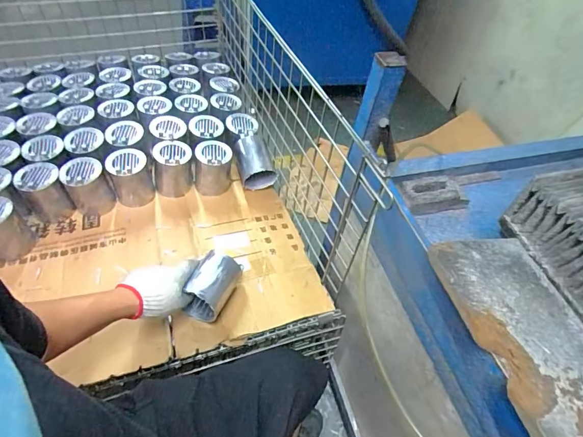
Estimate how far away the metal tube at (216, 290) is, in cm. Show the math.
Edges: (229, 255), (191, 317)
Physical span ≈ 14.4 cm
Apparent span = √((229 - 191)² + (317 - 255)²) = 73 px
Focal length ≈ 370 px
Distance = focal length · physical span / apparent span = 370 · 14.4 / 73 = 73.0 cm
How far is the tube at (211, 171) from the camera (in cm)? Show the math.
Edges: (213, 140), (213, 196)
Physical span ≈ 14.2 cm
Apparent span = 196 - 140 = 56 px
Distance = focal length · physical span / apparent span = 370 · 14.2 / 56 = 93.8 cm
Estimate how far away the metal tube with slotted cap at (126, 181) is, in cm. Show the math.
Edges: (122, 149), (139, 207)
Physical span ≈ 14.6 cm
Apparent span = √((139 - 122)² + (207 - 149)²) = 60 px
Distance = focal length · physical span / apparent span = 370 · 14.6 / 60 = 90.0 cm
